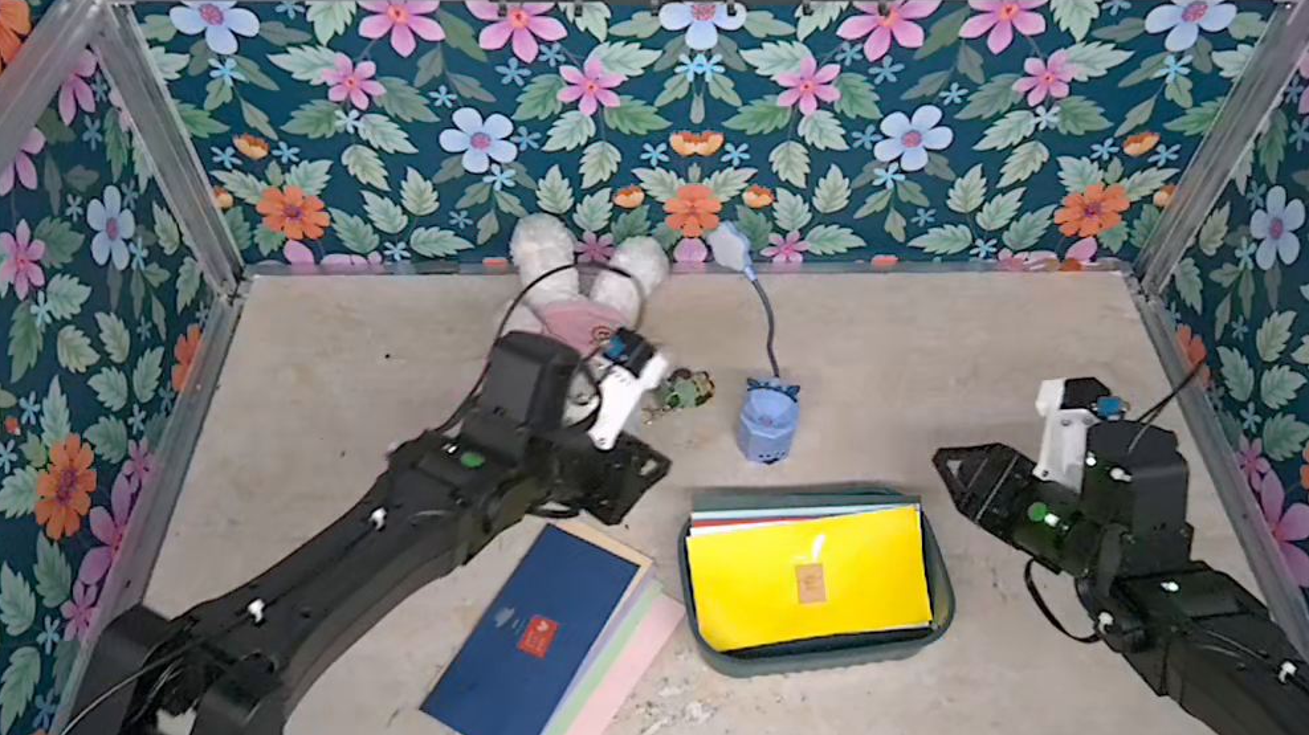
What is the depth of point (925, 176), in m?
1.166
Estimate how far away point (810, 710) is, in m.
0.882
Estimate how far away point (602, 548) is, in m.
0.973
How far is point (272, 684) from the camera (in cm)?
45.9
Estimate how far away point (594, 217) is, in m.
1.205
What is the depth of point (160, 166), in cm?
110.9
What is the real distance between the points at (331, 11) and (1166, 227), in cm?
99.6
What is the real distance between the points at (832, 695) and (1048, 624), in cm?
22.9
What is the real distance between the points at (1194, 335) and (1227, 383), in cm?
8.7
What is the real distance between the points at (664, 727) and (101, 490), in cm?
62.6
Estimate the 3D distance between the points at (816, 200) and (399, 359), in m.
0.538
